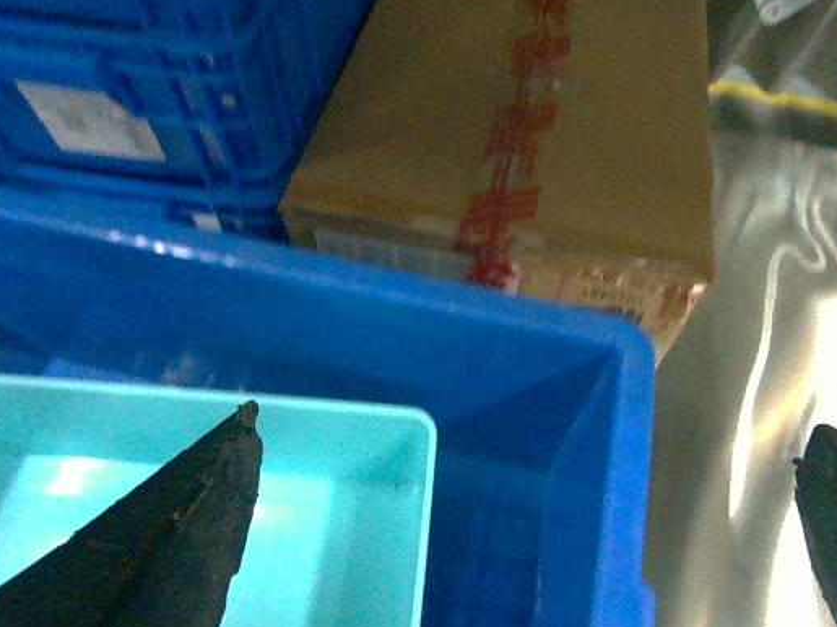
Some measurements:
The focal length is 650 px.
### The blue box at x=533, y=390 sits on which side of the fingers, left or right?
right

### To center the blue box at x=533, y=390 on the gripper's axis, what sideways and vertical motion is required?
21 millimetres right / 151 millimetres down

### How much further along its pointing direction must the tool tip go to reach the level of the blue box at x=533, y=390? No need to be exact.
roughly 196 millimetres

